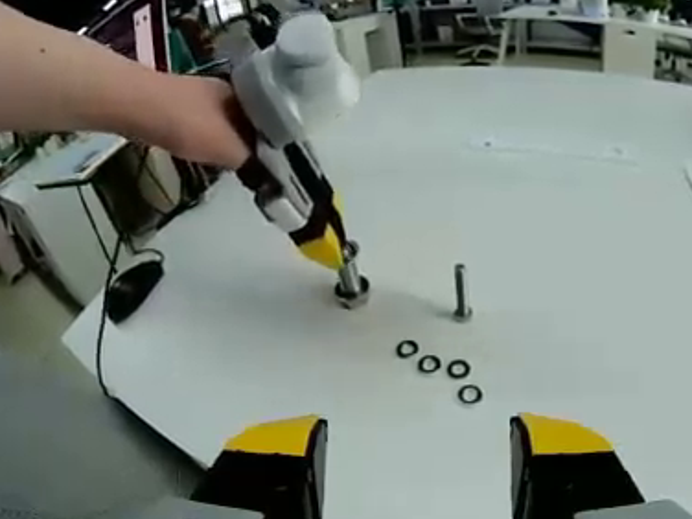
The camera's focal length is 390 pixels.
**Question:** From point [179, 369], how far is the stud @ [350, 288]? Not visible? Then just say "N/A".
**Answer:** around 20.4 cm

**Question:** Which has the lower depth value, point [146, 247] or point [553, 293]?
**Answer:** point [553, 293]

